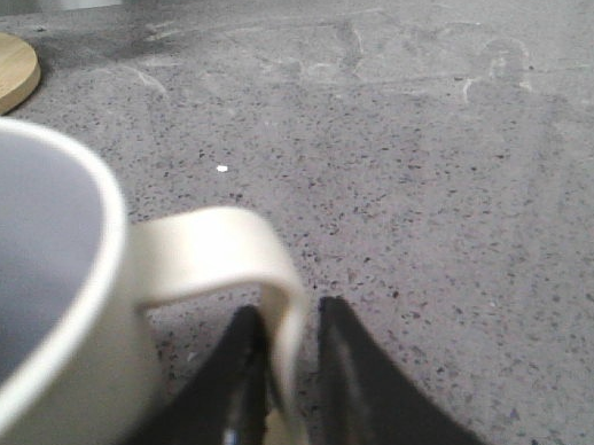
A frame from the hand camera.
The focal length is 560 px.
the point at (579, 189) minus the point at (52, 236) depth (centimetres): 13.1
depth to the point at (436, 416) (centimetres): 7.4
Euclidean distance the point at (411, 2) to the point at (52, 236) (centimetres): 37.7
